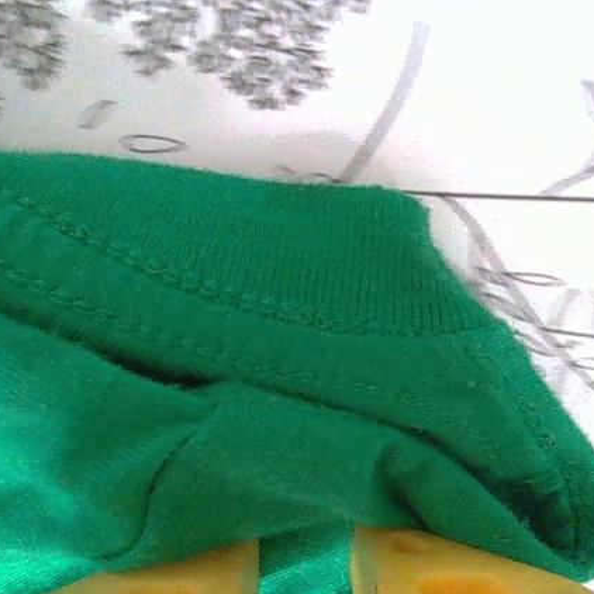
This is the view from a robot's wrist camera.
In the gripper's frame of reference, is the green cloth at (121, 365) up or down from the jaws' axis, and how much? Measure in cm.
3.6 cm up
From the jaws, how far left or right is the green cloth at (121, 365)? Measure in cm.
2.6 cm left
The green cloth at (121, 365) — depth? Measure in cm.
roughly 7.5 cm
